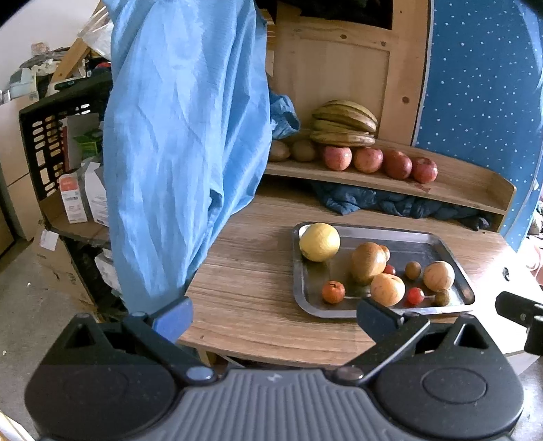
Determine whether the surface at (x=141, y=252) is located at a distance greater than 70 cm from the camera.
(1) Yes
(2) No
(2)

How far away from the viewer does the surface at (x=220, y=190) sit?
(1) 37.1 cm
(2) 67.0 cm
(1)

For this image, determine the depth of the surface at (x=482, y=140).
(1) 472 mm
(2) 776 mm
(1)

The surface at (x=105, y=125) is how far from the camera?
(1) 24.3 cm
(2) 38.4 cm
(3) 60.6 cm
(1)

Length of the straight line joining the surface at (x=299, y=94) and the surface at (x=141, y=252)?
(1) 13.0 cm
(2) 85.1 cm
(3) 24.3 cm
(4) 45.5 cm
(4)

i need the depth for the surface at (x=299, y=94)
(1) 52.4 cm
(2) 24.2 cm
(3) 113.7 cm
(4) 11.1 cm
(1)

